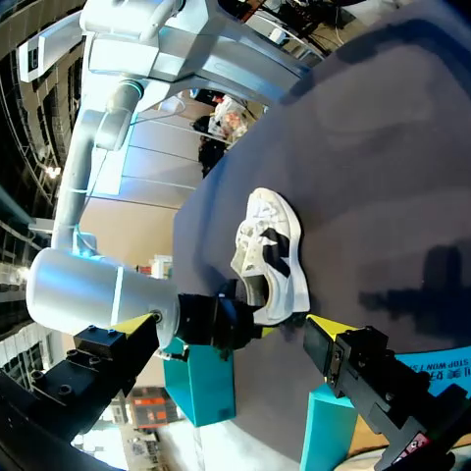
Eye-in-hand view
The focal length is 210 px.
> Looking at the shoe, how wide is it? [cm]
12.8 centimeters
> Looking at this photo, what's the depth of the shoe? [cm]
35.8 centimeters
